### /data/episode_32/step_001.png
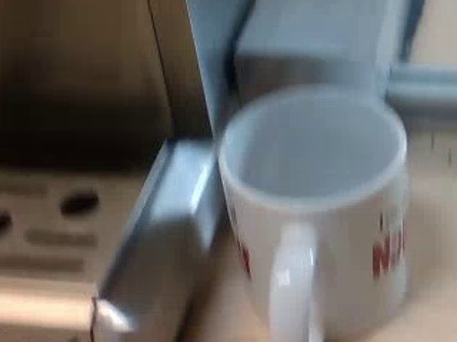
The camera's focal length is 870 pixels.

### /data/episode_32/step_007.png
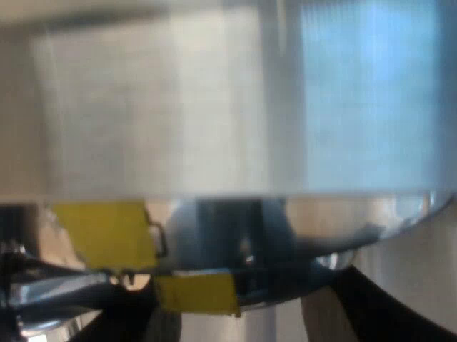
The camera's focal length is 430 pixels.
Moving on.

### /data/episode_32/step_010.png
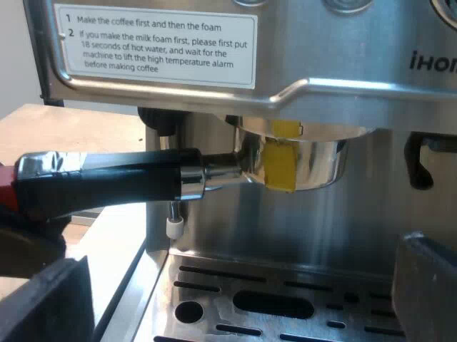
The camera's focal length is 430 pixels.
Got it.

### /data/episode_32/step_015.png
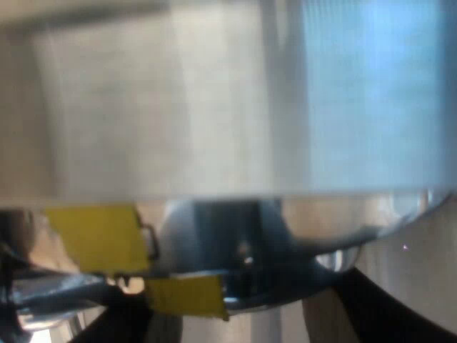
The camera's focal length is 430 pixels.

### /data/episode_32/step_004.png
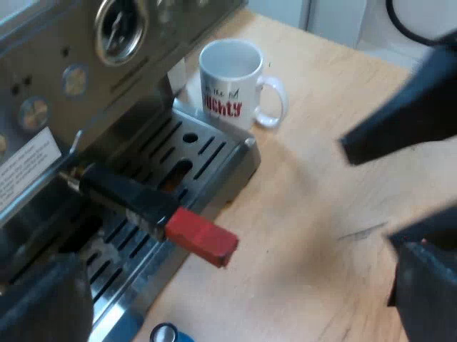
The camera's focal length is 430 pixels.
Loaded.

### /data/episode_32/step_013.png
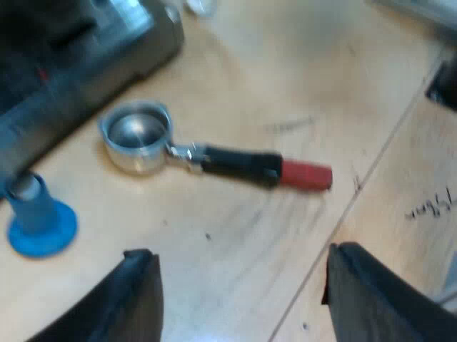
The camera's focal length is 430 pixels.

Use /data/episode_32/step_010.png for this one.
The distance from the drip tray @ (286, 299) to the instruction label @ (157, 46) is 8 inches.
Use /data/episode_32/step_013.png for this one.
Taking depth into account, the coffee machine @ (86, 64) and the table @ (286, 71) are 9 inches apart.
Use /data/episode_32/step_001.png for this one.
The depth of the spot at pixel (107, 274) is 15 inches.
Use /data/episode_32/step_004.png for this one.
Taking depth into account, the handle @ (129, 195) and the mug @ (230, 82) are 11 inches apart.
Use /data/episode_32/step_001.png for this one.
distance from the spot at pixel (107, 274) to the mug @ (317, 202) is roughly 4 inches
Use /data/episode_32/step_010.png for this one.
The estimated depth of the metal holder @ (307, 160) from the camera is 9 inches.
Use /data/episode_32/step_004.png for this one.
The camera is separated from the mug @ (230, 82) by 21 inches.
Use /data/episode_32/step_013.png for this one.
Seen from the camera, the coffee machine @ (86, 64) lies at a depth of 15 inches.
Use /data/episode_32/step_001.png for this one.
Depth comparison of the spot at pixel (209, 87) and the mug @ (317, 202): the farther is the spot at pixel (209, 87).
